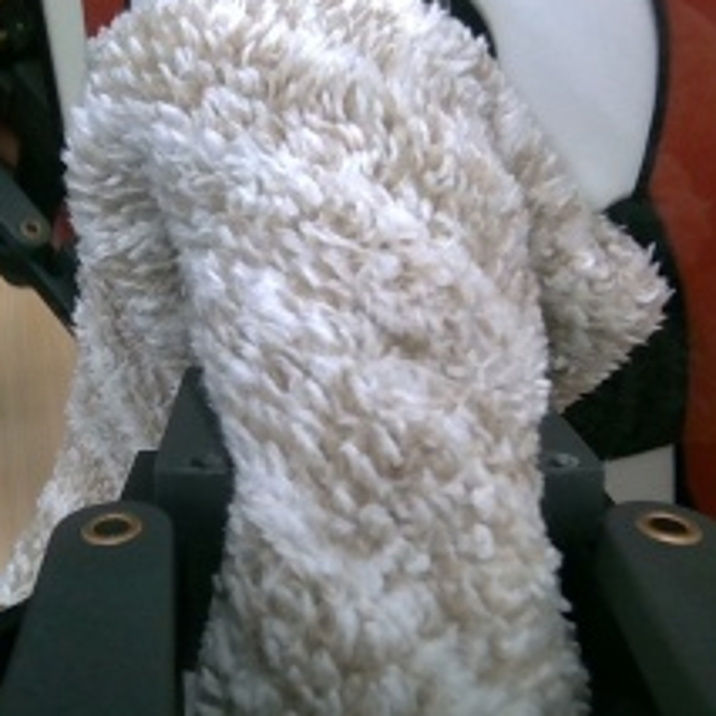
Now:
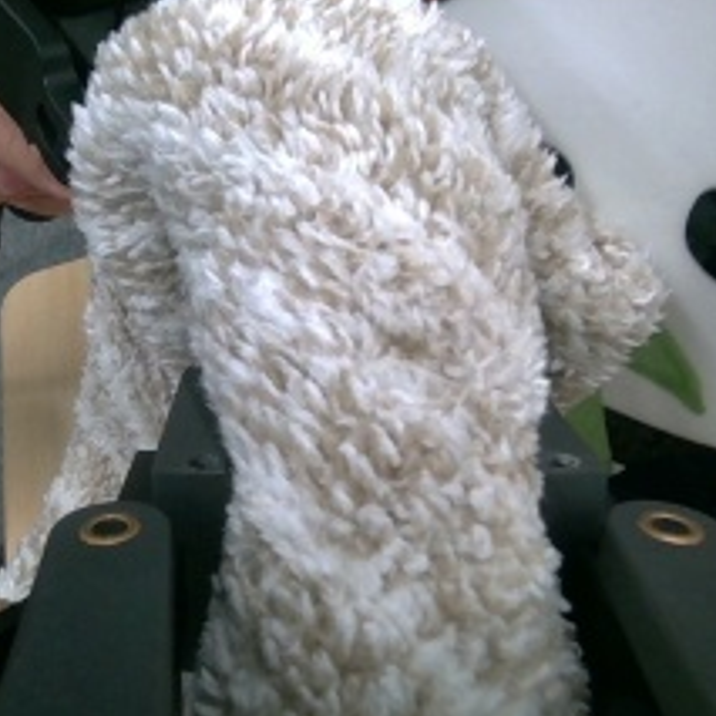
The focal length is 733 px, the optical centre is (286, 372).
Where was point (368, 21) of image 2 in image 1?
moved
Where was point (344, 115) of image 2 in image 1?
moved
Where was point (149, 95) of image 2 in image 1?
moved
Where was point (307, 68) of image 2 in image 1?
moved
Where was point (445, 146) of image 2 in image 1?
moved
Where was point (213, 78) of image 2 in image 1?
moved
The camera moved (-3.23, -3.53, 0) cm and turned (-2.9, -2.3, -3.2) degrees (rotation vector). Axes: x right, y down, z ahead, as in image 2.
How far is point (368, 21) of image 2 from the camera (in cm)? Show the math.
Match in image 1: it moved, so can't triangulate
Depth ≈ 8.6 cm
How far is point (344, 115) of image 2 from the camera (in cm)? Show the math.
Match in image 1: it moved, so can't triangulate
Depth ≈ 8.2 cm
